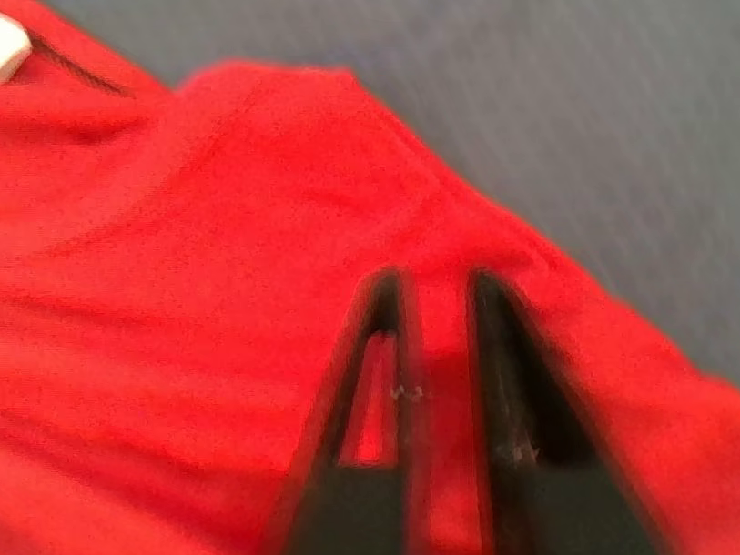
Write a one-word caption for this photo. Fabric
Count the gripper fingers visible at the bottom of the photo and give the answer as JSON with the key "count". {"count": 2}
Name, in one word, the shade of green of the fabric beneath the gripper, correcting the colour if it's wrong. Red
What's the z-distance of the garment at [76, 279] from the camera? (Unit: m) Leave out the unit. 0.156
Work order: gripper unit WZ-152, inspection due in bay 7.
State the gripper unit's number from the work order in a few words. Unit WZ-152
